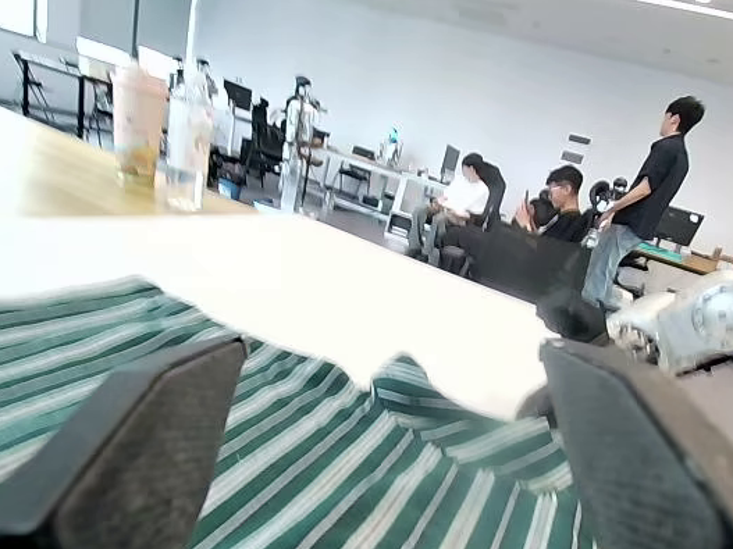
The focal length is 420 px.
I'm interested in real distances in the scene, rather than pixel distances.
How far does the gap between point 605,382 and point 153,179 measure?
0.749 meters

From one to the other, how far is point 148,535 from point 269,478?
15.4 centimetres

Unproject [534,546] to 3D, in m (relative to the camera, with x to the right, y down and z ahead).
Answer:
(0.084, 0.137, 0.199)

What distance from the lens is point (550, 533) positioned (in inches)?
8.22

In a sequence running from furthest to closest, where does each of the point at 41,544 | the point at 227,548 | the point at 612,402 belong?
the point at 227,548 > the point at 612,402 > the point at 41,544

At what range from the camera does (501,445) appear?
0.878ft

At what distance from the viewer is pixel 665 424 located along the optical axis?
57 mm

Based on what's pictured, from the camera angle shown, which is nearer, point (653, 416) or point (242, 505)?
point (653, 416)

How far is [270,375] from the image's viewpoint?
28.3 centimetres

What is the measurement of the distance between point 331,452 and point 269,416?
44 millimetres

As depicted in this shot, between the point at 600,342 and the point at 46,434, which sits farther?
the point at 600,342

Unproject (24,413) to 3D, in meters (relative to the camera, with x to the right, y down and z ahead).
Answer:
(-0.167, 0.068, 0.206)

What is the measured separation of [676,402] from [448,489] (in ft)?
0.617

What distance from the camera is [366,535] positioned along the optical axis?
18.3 cm

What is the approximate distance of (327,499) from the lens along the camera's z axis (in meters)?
0.197

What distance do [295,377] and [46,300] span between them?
18.8cm

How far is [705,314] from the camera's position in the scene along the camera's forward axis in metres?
0.322

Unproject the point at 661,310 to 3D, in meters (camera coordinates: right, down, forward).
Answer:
(0.247, 0.030, 0.345)

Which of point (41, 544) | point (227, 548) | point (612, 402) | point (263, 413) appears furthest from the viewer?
point (263, 413)

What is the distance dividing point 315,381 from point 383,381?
0.047m

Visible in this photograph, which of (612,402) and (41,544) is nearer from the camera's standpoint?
(41,544)

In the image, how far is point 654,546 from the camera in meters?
0.059

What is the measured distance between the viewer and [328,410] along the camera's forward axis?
0.853ft
